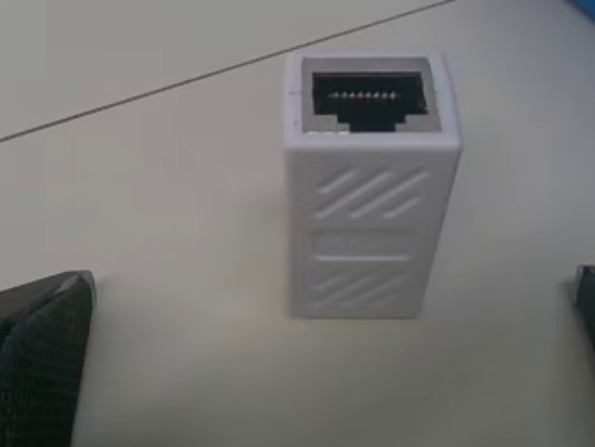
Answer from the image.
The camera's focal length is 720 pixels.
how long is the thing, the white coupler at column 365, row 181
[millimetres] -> About 37 mm
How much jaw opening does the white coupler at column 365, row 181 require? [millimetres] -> About 20 mm
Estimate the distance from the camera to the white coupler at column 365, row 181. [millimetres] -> About 87 mm
